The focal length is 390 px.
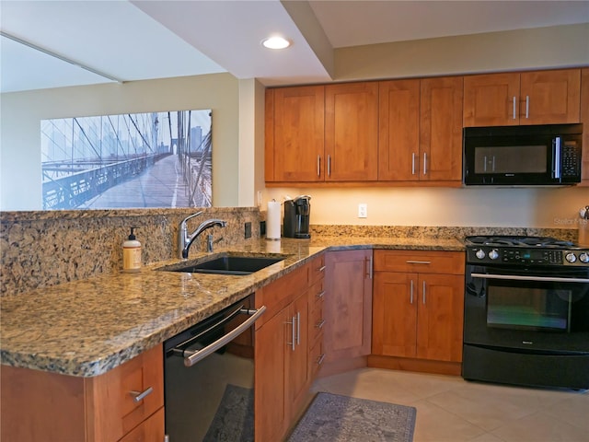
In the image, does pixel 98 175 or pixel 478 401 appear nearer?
pixel 478 401

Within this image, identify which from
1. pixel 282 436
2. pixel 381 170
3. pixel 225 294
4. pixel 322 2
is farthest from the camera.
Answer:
pixel 381 170

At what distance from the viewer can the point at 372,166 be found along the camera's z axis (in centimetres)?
304

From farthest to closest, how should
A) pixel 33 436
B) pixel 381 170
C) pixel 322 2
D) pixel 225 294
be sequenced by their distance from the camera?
pixel 381 170 > pixel 322 2 > pixel 225 294 > pixel 33 436

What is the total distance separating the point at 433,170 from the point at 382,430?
182cm

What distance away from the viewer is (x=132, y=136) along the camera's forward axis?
3881mm

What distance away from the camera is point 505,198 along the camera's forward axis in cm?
308

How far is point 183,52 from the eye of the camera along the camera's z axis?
3.25 meters

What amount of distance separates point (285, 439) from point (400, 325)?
119 cm

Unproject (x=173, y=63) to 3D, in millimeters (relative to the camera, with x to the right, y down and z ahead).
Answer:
(-1080, -1409, 3482)

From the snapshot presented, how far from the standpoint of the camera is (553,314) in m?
2.46

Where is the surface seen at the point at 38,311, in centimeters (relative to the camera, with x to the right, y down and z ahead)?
(-68, 24, 103)

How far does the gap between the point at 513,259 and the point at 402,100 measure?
1.38 meters

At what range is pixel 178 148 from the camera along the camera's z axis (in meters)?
3.73

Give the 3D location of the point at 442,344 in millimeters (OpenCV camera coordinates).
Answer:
(1019, 854, 2691)

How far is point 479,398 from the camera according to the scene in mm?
2400

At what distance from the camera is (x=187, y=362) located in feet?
3.19

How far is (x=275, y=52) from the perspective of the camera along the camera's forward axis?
2.43 metres

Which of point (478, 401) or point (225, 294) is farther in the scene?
point (478, 401)

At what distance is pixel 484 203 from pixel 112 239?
2742mm

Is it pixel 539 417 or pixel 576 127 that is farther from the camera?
pixel 576 127

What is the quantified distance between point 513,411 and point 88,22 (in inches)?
146

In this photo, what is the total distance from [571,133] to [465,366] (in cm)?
173
